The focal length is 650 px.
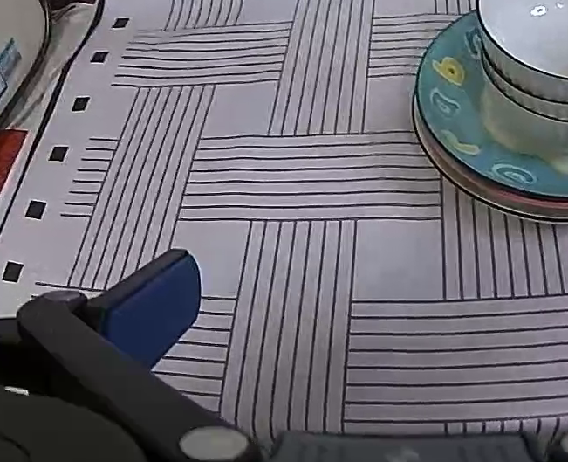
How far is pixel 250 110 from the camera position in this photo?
0.498 metres

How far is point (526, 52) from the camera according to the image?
34.3cm

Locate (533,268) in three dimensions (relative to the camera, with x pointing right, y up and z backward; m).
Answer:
(0.147, -0.026, -0.372)

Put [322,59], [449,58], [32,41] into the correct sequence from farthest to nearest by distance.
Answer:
[32,41] > [322,59] > [449,58]

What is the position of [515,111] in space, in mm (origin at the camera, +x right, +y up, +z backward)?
(131, 67, -350)

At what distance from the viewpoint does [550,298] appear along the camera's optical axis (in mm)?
358

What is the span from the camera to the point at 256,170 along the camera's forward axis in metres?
0.462

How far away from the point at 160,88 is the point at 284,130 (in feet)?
0.412

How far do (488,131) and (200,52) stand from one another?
0.875ft

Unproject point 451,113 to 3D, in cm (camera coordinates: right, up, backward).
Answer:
(11.0, 7.7, -41.6)

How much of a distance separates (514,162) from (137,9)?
40.2 centimetres

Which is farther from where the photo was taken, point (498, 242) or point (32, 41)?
point (32, 41)

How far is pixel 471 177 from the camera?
1.200ft

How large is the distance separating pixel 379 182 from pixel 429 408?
16.1 cm

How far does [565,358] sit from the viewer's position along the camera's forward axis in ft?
1.101

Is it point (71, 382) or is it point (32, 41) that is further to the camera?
point (32, 41)

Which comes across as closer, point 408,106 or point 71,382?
point 71,382

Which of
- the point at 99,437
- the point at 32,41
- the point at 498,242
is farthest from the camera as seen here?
the point at 32,41

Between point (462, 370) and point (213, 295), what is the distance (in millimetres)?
158

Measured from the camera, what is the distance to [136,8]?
1.990 feet

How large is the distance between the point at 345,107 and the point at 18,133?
28.9 centimetres

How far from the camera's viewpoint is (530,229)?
0.387m

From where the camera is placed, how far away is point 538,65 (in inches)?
13.42
